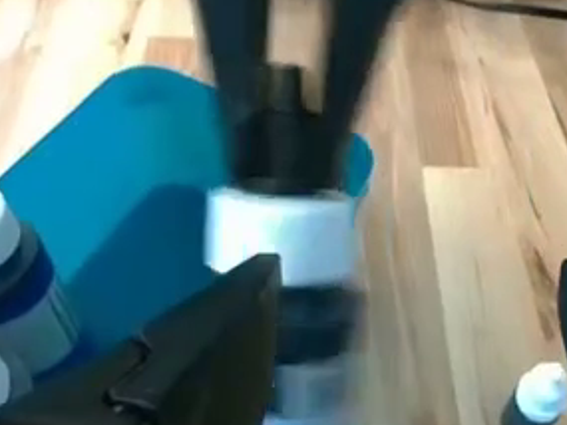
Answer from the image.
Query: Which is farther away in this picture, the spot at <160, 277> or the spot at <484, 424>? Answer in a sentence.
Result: The farther one is the spot at <160, 277>.
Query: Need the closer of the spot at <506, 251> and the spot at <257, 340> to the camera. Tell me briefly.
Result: the spot at <257, 340>
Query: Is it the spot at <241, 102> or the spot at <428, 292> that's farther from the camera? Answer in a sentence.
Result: That's the spot at <428, 292>.
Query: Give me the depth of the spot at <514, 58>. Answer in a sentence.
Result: I'd estimate 16.0 inches.
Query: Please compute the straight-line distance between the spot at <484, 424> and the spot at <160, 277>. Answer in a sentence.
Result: That's roughly 6.1 inches.
